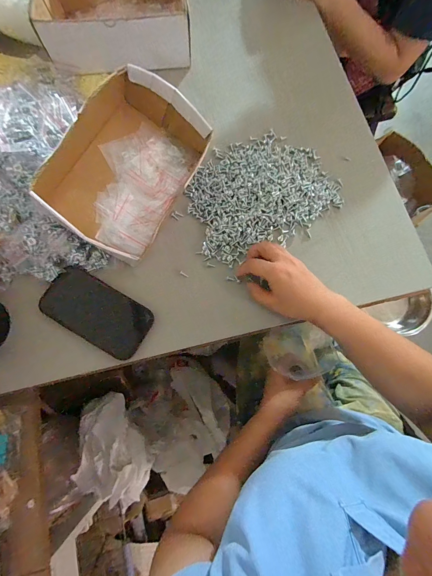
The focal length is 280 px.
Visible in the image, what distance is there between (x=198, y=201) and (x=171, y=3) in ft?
1.39

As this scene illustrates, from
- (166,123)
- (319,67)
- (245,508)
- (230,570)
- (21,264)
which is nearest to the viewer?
(230,570)

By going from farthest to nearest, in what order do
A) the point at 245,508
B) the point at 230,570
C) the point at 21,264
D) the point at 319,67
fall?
the point at 319,67
the point at 21,264
the point at 245,508
the point at 230,570

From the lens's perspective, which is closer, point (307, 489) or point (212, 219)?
point (307, 489)

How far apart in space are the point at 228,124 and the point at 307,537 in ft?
1.90

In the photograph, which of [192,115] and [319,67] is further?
[319,67]

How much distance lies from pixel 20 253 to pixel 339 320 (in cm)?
46.4

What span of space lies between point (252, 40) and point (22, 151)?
49.1 centimetres

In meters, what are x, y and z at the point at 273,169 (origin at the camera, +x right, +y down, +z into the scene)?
(0.093, -0.191, 0.453)

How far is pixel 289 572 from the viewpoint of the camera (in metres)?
0.21

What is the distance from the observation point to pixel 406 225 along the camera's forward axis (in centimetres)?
45.5

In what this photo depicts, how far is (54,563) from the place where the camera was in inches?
17.49

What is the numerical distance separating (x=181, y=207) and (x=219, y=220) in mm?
71

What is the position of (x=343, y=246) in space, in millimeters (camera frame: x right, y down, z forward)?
(204, -67, 450)

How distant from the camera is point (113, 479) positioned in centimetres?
64.7

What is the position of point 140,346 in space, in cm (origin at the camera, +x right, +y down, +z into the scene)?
(-10.8, 8.4, 40.3)

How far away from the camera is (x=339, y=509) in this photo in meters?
0.25

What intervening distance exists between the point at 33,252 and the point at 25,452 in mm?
324

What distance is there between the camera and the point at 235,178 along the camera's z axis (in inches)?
17.82

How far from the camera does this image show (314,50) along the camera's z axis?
21.01 inches

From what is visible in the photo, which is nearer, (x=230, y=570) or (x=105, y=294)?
(x=230, y=570)

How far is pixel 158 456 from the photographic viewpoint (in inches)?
28.12

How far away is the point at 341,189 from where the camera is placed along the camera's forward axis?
464mm
